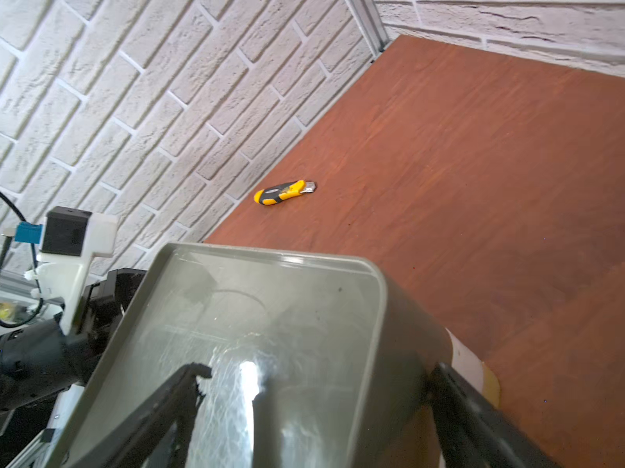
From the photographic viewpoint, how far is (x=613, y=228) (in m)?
0.210

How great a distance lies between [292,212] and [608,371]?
1.362 feet

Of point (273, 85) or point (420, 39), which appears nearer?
point (420, 39)

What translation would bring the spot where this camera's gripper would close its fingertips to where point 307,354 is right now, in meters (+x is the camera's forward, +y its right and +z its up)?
(0.007, -0.004, 0.005)

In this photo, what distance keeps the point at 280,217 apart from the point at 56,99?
0.475 m

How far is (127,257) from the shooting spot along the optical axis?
725mm

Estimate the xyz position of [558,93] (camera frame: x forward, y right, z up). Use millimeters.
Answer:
(281, 269, 143)

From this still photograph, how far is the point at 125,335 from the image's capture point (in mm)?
188

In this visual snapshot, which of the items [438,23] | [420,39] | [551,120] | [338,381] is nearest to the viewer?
[338,381]

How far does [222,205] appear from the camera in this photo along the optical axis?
2.451 feet

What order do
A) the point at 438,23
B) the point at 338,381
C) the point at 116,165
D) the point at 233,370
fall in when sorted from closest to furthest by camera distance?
1. the point at 338,381
2. the point at 233,370
3. the point at 438,23
4. the point at 116,165

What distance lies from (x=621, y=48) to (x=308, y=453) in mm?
379

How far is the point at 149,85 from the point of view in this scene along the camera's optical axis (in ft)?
1.753

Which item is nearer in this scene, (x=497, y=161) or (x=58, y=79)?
(x=497, y=161)

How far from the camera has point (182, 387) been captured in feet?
0.283

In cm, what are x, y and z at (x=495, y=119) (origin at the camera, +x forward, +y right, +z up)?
(31.6, 22.3, 13.1)

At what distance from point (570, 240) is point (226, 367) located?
0.937 ft

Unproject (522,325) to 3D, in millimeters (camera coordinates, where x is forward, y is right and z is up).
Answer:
(219, 176, -72)

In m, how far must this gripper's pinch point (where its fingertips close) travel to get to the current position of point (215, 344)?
0.065

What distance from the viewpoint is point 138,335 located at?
0.182m

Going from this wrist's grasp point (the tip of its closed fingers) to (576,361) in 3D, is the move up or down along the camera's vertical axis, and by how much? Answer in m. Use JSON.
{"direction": "down", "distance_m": 0.038}

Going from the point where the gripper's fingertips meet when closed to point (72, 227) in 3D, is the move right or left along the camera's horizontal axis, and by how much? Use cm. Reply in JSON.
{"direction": "left", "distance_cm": 20.5}

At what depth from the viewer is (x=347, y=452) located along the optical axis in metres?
0.065

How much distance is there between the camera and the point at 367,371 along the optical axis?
73 mm

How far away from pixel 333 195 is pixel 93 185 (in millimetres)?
562

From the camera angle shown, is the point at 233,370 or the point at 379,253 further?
the point at 379,253

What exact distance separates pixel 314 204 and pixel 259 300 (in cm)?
34.5
